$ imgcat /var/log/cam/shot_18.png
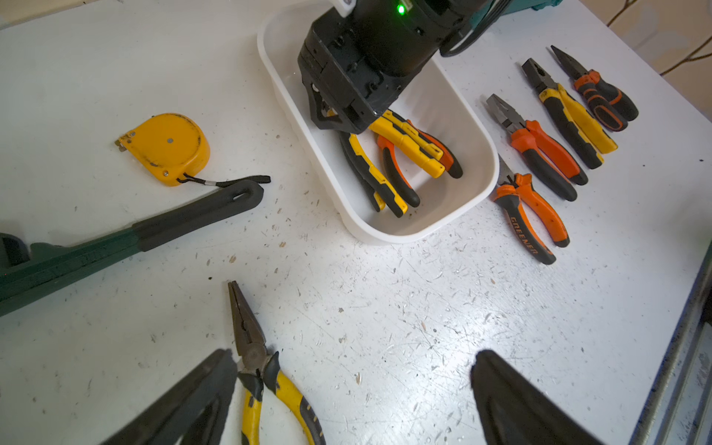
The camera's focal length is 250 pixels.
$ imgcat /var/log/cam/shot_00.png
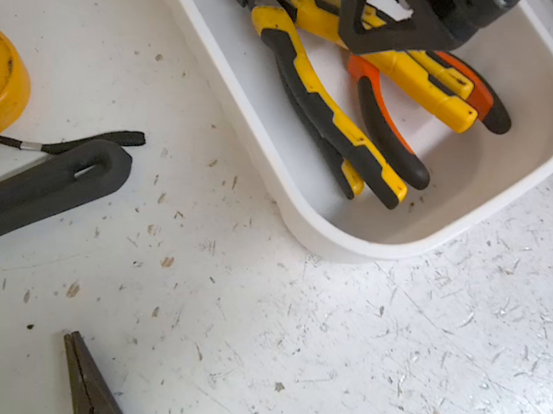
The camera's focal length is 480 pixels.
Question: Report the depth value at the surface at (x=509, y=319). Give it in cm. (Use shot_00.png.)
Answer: The surface at (x=509, y=319) sits about 25.7 centimeters away.

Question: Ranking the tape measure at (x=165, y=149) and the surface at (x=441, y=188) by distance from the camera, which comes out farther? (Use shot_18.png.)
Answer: the surface at (x=441, y=188)

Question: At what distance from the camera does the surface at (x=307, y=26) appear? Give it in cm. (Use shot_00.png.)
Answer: Approximately 27.6 centimeters.

